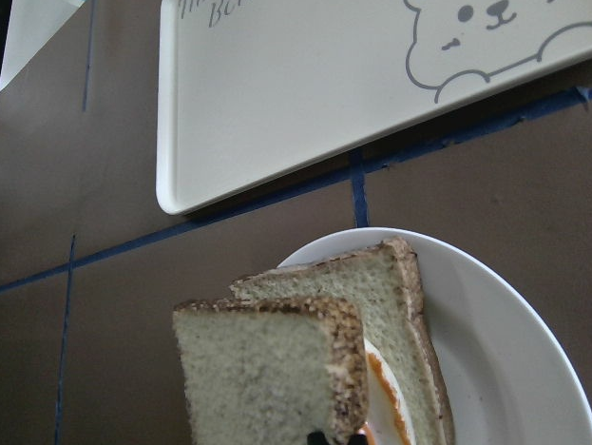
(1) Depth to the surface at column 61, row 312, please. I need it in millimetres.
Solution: The camera sees the surface at column 61, row 312 at a depth of 511 mm.
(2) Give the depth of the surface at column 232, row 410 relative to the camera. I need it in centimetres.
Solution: In camera coordinates, the surface at column 232, row 410 has a depth of 14.6 cm.
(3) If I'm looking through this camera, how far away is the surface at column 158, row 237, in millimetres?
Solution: Along the camera's viewing axis, the surface at column 158, row 237 is 413 mm out.
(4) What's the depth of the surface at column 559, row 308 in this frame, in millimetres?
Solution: Relative to the camera, the surface at column 559, row 308 sits at a depth of 197 mm.
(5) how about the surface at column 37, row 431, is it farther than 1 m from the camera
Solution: No.
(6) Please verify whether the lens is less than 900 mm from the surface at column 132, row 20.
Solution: Yes.
